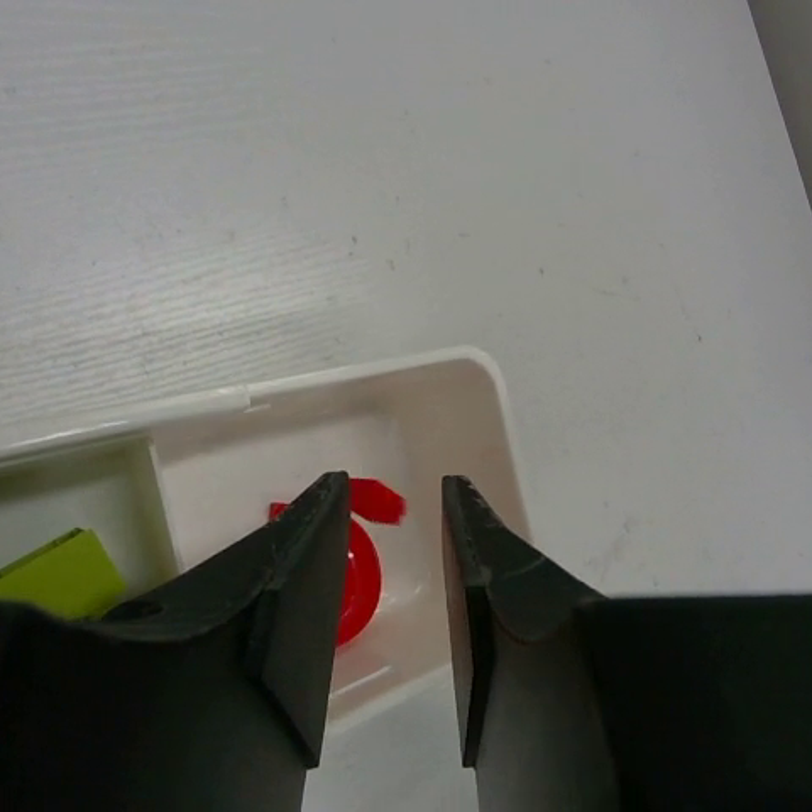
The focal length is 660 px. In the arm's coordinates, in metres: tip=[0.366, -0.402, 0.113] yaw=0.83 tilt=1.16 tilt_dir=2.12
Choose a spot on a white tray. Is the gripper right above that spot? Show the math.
White tray: pixel (176, 477)
Where the gripper would land: (262, 507)
Error right in the picture: about -0.030 m
Error up in the picture: about 0.009 m
Picture right, in the arm's axes = (cos(yaw), sin(yaw)) = (cos(0.83), sin(0.83)) = (0.675, 0.738)
Picture up, in the arm's axes = (-sin(yaw), cos(yaw)) = (-0.738, 0.675)
Move = error right * picture right + error up * picture up = -0.030 * (0.675, 0.738) + 0.009 * (-0.738, 0.675) = (-0.027, -0.016) m
Goal = tip + move = (0.366, -0.402) + (-0.027, -0.016) = (0.339, -0.418) m
Distance to move = sqrt((-0.027)^2 + (-0.016)^2) = 0.031 m
Lined up (within 0.02 m)? 0.031 >= 0.02, so no
